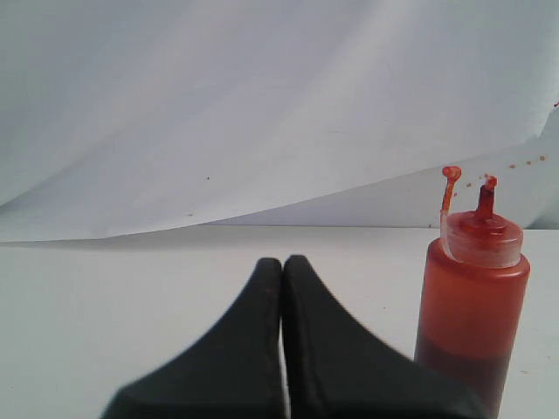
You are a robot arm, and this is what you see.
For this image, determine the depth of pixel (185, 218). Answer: About 64.2 centimeters.
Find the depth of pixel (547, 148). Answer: 64.9 centimeters, roughly.
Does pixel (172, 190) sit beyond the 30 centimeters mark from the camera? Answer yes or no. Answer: Yes
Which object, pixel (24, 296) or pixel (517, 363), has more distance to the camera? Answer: Pixel (24, 296) is deeper.
